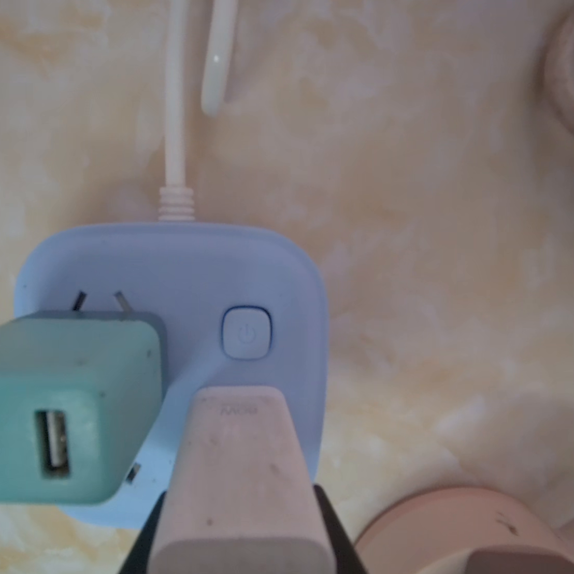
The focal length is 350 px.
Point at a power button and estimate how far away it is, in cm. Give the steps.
Pixel: (245, 332)
Endpoints: (245, 359), (247, 306)
Apparent span = √((247 − 245)² + (359 − 306)²) = 53 px
Real span ≈ 1.4 cm
Distance = focal length × real span ÷ apparent span = 350 × 1.4 ÷ 53 = 9.2 cm
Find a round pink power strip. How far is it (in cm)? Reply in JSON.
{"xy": [444, 516], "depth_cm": 13.7}
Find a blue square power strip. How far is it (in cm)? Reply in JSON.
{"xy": [175, 270], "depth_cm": 9.3}
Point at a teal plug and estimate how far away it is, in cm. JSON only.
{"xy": [25, 410], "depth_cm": 6.2}
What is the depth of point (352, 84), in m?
0.111
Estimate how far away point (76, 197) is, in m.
0.117
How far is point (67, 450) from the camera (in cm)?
6.4
